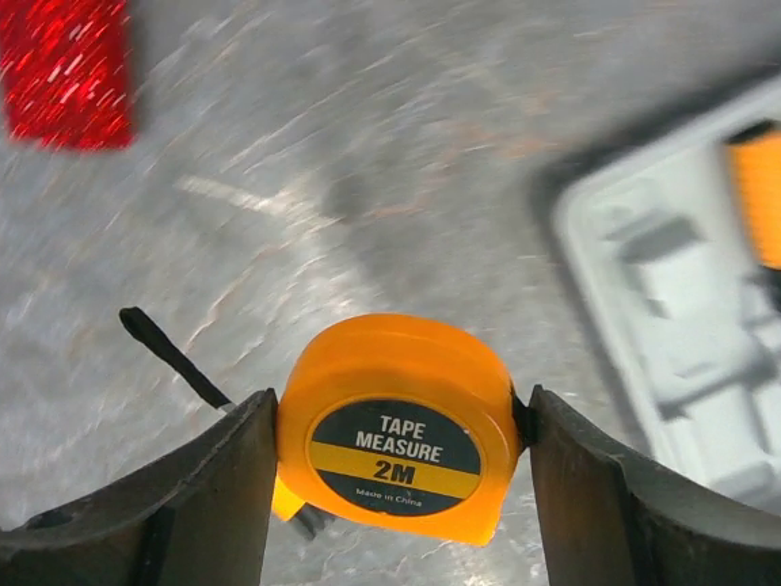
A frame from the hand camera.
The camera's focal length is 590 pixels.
Q1. Which has the lower depth value, the thinner screwdriver at 770,183 or the round tape measure?
A1. The round tape measure.

Q2. Grasp planning: width of the round tape measure?
A2. Around 55 millimetres.

